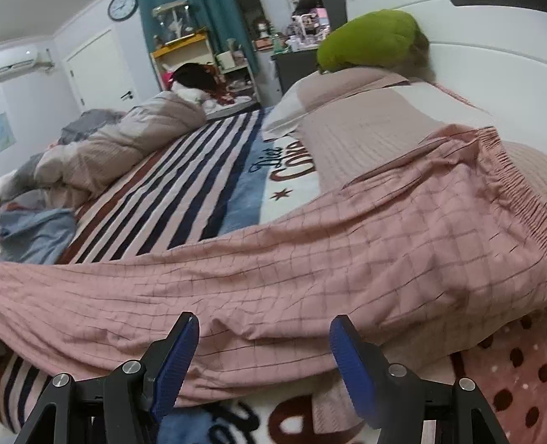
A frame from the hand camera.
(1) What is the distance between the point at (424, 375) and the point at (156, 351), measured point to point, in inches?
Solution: 8 in
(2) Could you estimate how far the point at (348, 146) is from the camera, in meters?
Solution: 0.41 m
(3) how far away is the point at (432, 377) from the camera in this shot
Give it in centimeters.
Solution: 15 cm
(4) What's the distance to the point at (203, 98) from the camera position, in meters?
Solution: 1.80 m
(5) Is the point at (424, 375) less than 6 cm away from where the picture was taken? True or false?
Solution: False
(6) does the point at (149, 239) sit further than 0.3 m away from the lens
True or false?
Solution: True
